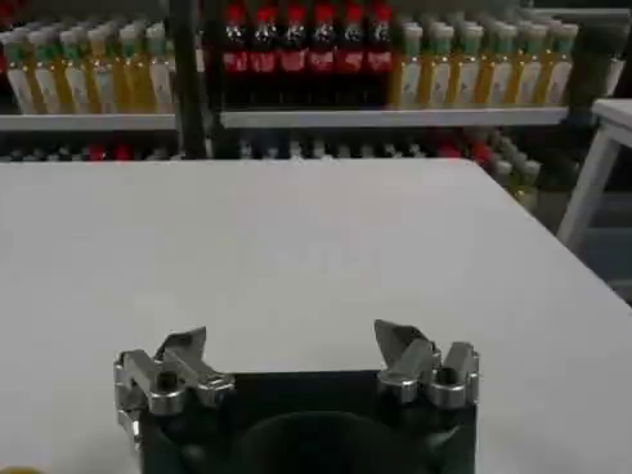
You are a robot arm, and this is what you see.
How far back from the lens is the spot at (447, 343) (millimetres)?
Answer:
329
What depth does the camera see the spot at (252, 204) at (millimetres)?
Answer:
514
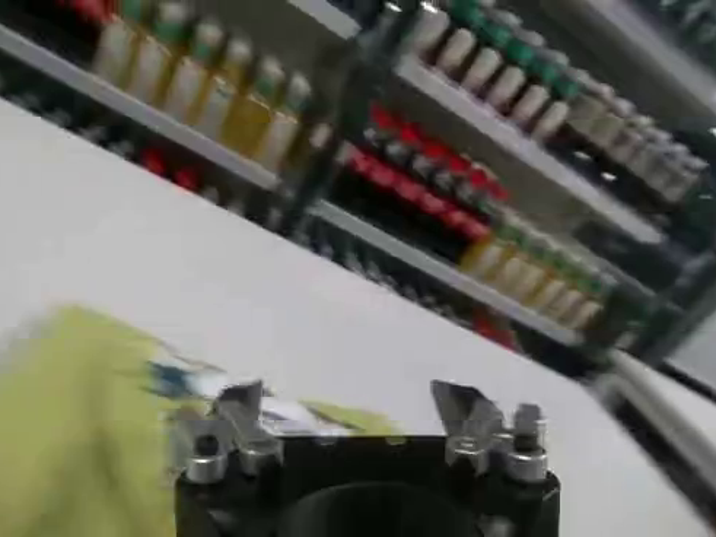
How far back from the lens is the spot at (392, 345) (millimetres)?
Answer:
531
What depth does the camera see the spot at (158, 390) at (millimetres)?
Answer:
282
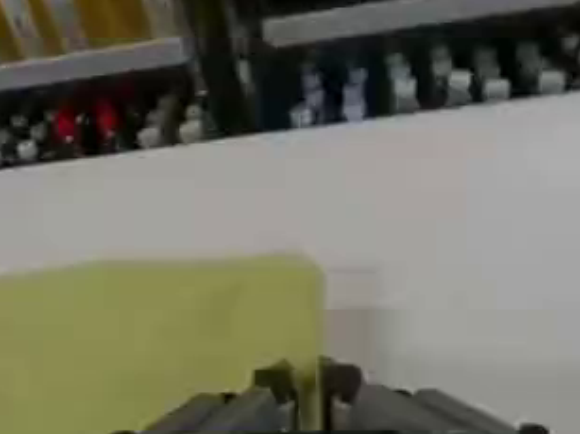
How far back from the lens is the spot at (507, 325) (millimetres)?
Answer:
268
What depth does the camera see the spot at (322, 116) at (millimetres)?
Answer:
1012
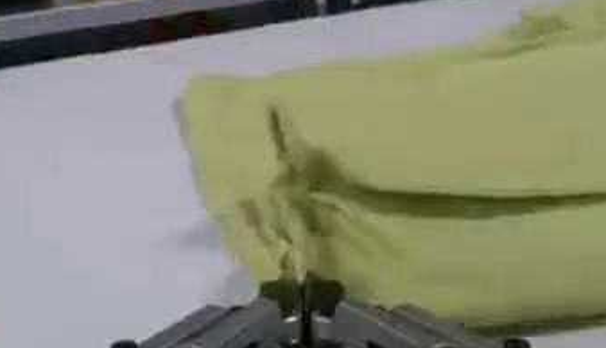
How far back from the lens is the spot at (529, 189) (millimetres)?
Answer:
293
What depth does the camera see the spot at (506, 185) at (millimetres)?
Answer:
300
